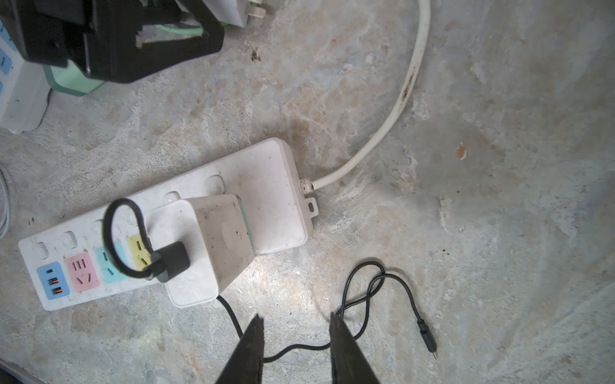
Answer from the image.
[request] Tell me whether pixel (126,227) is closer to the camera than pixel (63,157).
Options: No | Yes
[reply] Yes
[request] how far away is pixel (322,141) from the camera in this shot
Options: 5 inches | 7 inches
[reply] 7 inches
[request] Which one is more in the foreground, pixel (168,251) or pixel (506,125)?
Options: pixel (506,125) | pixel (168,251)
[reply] pixel (168,251)
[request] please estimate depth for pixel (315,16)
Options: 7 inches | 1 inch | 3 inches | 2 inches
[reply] 7 inches
